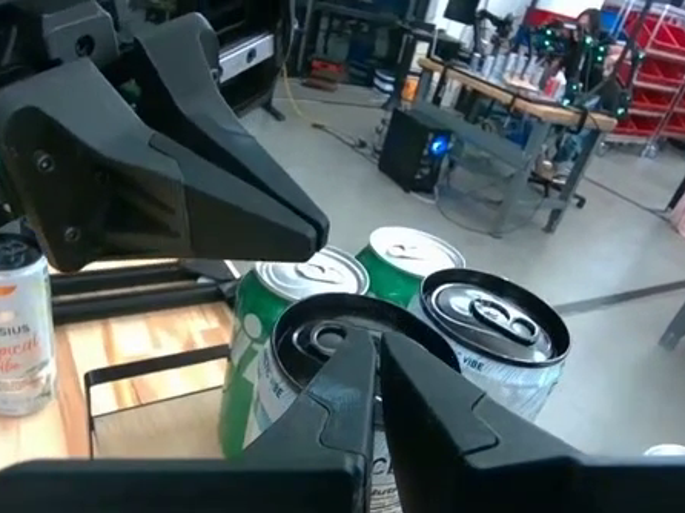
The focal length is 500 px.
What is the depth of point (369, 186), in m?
3.401
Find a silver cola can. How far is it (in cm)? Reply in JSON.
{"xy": [2, 266], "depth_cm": 36.5}
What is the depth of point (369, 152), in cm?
401.7
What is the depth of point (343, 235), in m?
2.681
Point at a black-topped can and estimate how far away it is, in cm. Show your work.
Pixel: (507, 335)
Opposite edges: (424, 279), (558, 380)
Size in pixels = √((558 - 424)² + (380 - 279)²) = 168 px
Real size ≈ 5.5 cm
Depth = focal length × real size / size in pixels = 500 × 5.5 / 168 = 16.4 cm
